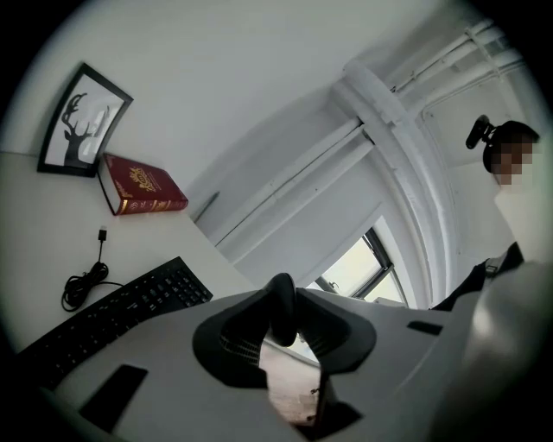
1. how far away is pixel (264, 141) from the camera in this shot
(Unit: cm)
85.5 cm
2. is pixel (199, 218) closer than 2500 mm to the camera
yes
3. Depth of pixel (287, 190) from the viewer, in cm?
81.6 cm
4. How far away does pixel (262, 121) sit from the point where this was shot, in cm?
62.1 cm
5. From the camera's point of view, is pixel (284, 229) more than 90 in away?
no
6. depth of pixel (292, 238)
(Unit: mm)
1094 mm
